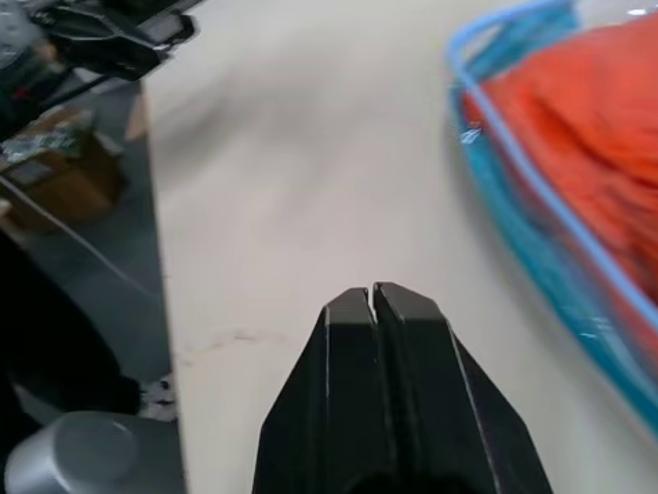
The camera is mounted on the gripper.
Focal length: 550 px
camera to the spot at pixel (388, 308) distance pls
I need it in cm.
8.0 cm or so.
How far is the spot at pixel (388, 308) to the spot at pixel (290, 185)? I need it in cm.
I'd say 21.3 cm.
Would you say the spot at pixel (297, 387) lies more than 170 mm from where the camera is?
no
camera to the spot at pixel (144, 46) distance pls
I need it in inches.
Approximately 9.5 in.
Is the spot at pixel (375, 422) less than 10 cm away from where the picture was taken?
yes
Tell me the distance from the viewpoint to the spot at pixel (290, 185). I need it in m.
Maybe 0.287 m.
